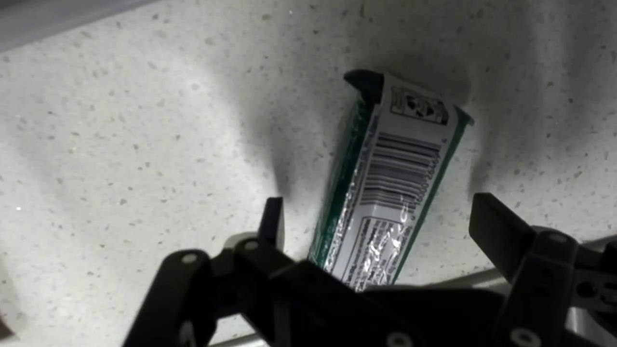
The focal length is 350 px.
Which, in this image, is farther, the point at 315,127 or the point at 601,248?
the point at 601,248

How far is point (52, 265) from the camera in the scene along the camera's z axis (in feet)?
0.616

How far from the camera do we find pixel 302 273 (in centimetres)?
9.2

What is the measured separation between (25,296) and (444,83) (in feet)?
0.808

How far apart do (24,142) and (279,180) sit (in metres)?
0.114

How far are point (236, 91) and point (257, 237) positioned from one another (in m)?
0.065

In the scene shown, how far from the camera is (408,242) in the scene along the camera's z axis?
155 mm

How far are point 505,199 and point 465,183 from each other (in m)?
0.023

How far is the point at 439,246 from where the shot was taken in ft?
0.605

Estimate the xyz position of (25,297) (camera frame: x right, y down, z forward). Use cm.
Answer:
(-16.0, 7.2, 19.7)

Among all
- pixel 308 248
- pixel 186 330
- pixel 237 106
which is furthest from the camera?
pixel 308 248

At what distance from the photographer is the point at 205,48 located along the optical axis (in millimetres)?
141

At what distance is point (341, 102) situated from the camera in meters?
0.151

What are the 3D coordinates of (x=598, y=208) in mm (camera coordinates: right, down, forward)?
(143, 19, 175)

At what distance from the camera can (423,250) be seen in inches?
7.30

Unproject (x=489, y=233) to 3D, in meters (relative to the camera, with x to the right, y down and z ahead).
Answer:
(0.072, 0.026, 0.143)

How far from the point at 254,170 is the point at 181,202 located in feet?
0.133

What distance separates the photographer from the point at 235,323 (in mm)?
209

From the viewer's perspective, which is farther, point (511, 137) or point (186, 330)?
point (511, 137)

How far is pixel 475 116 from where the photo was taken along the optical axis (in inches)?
6.05

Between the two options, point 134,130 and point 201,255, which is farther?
point 134,130

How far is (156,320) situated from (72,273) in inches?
5.72

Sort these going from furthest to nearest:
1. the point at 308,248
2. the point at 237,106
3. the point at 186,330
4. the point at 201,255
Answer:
the point at 308,248 > the point at 237,106 > the point at 201,255 > the point at 186,330
